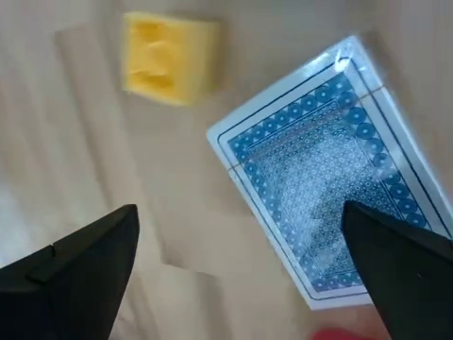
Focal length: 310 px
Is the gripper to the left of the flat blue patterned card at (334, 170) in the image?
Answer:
Yes.
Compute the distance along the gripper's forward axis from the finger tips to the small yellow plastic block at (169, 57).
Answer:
About 4 centimeters.
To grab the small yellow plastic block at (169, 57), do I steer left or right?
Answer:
Left.
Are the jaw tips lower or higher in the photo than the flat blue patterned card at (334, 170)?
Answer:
Lower.
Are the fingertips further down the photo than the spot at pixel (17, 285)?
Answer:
No.
